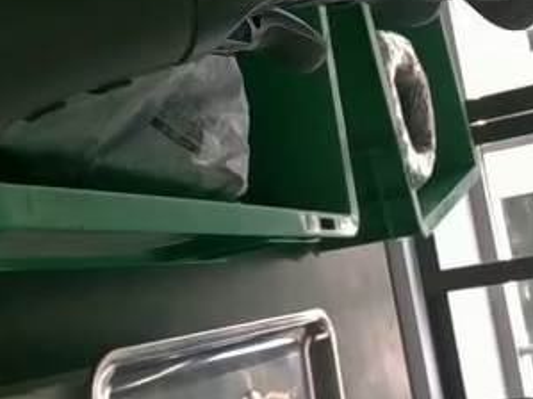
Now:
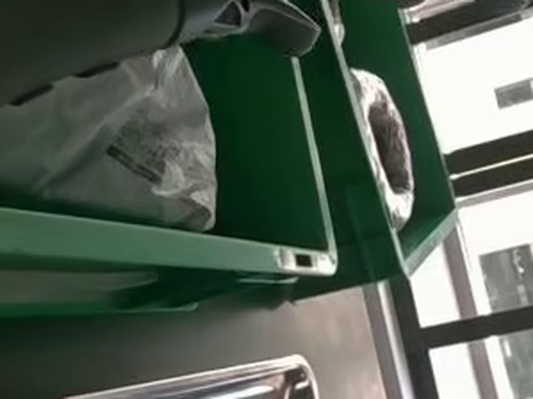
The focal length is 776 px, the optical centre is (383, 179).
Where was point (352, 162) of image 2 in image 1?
[376, 124]
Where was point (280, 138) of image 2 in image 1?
[310, 105]
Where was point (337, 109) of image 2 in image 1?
[364, 73]
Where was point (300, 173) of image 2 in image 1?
[327, 139]
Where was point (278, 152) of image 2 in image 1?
[308, 118]
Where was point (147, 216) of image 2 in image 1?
[187, 183]
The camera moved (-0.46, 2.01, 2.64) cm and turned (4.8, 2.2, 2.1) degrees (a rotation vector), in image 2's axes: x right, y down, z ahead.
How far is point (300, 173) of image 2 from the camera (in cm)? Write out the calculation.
In image 1: (327, 139)
Lens distortion: small
With the camera's turn undone = (327, 139) rotated by (-4.8, -2.2, -2.1) degrees = (297, 207)
Shift in y = 207 - 173 = 34 px
Pixels from centre = 207 - 179 = 28 px
Depth = (focal length · move down - pixels from centre · move ahead) / shift = (776 · 2.01 - 28 · 2.64) / 34 = (1559.76 - 73.92) / 34 = 1485.84 / 34 = 43.7 cm
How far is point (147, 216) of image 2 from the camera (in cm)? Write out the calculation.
In image 1: (187, 183)
Lens distortion: small
With the camera's turn undone = (187, 183) rotated by (-4.8, -2.2, -2.1) degrees = (156, 256)
Shift in y = 256 - 216 = 40 px
Pixels from centre = 256 - 179 = 77 px
Depth = (focal length · move down - pixels from centre · move ahead) / shift = (776 · 2.01 - 77 · 2.64) / 40 = (1559.76 - 203.28) / 40 = 1356.48 / 40 = 33.9 cm
